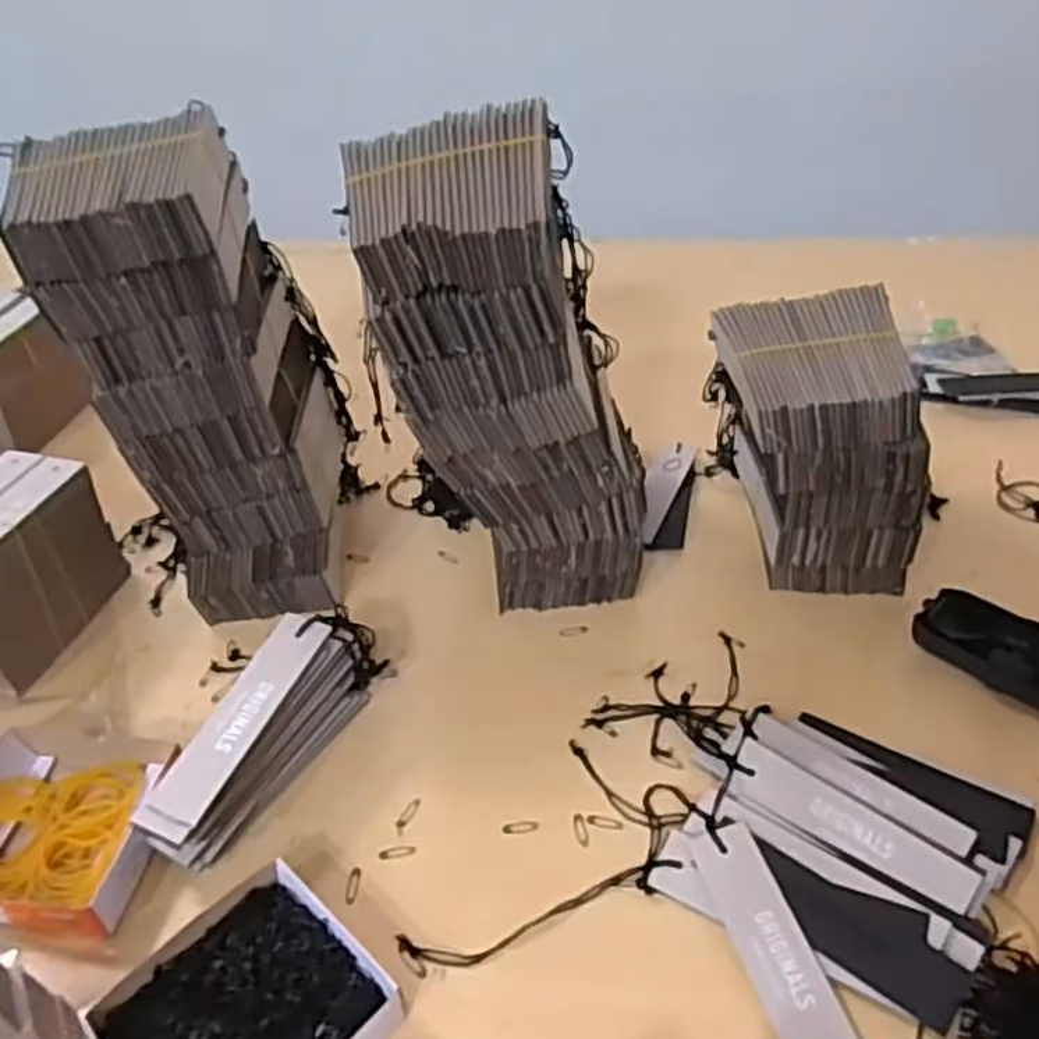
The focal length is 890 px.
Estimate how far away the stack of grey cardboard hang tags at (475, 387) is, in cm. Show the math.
Opposite edges: (442, 119), (552, 610)
True size ≈ 30.0 cm
Size in pixels = sqrt((552 - 442)^2 + (610 - 119)^2) = 503 px
Depth = focal length * true size / size in pixels = 890 * 30.0 / 503 = 53.1 cm
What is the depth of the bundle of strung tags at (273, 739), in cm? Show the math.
Opposite edges: (355, 621), (171, 861)
True size ≈ 17.0 cm
Size in pixels = sqrt((355 - 171)^2 + (861 - 621)^2) = 302 px
Depth = focal length * true size / size in pixels = 890 * 17.0 / 302 = 50.1 cm
